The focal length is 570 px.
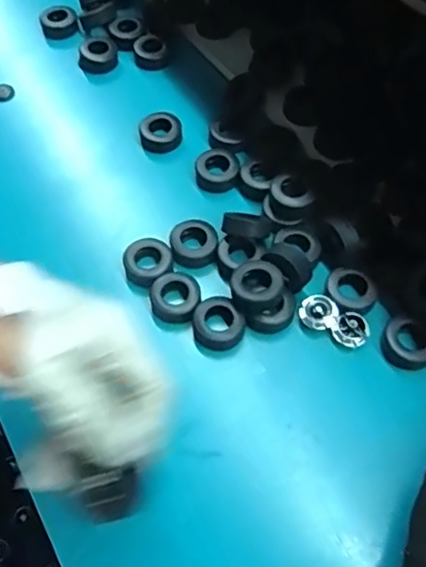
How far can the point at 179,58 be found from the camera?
563mm

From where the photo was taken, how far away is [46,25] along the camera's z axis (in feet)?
1.91

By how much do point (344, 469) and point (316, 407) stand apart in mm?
43

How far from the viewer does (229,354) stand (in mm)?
414

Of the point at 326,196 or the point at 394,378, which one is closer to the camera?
the point at 394,378

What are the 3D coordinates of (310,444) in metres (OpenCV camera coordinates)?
(0.062, 0.104, 0.369)

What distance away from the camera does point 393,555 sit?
32.9 centimetres

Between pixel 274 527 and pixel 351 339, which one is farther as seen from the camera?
pixel 351 339

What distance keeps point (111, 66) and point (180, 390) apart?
1.131 feet

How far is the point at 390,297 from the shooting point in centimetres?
40.9

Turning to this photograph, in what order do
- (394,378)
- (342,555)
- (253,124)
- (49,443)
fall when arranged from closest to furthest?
(49,443) → (342,555) → (394,378) → (253,124)

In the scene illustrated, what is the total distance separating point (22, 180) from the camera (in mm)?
512

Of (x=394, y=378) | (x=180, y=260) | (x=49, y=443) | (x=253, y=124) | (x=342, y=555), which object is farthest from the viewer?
(x=253, y=124)

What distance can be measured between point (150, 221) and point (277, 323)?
5.65 inches

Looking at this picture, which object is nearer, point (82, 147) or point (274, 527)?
point (274, 527)

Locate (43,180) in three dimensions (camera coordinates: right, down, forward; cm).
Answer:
(-15.0, -9.0, 50.5)

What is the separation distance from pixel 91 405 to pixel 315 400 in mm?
183

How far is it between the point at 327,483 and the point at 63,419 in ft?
0.61

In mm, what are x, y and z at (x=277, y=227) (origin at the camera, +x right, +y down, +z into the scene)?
(50, -43, 448)

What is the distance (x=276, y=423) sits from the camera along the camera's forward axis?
377 millimetres

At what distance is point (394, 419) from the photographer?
0.37 metres

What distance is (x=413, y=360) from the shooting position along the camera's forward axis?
389 millimetres

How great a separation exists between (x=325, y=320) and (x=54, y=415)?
0.714ft
